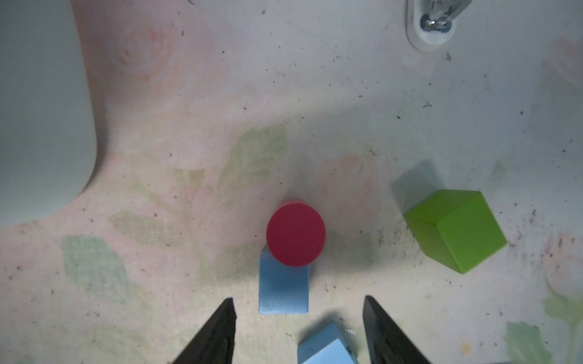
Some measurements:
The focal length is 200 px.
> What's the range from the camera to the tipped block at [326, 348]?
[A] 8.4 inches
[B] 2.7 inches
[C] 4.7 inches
[C] 4.7 inches
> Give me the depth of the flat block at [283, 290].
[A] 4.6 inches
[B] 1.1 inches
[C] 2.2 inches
[A] 4.6 inches
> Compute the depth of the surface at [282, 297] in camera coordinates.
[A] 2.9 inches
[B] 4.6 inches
[B] 4.6 inches
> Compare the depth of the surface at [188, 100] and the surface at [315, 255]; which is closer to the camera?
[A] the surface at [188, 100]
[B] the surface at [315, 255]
[B] the surface at [315, 255]
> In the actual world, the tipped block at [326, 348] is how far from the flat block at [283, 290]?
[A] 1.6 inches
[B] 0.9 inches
[A] 1.6 inches
